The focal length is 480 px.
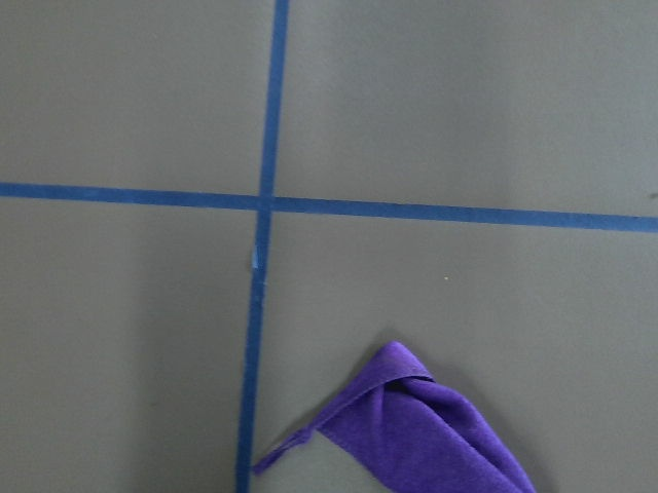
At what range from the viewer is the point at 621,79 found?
12.65 inches

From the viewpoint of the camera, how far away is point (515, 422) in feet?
1.029

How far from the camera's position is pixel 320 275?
320mm

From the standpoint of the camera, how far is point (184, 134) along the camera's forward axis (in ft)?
1.071

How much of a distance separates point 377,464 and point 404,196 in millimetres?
172

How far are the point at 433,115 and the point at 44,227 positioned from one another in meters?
0.277

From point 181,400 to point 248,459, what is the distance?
2.35 inches

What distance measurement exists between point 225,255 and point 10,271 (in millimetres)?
149

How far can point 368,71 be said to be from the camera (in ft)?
1.068

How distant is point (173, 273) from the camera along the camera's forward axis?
32.2cm

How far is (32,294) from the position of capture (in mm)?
324

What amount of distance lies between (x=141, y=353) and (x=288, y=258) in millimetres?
118

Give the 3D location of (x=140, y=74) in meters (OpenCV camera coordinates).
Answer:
(-0.132, -0.118, 0.329)

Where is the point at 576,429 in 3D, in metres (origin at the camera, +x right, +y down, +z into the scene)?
(0.162, 0.122, 0.312)

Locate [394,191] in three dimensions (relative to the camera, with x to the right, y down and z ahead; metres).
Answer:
(0.043, -0.036, 0.321)

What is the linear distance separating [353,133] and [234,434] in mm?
218

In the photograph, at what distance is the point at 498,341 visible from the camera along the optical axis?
0.316 meters

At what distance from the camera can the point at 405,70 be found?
1.066ft
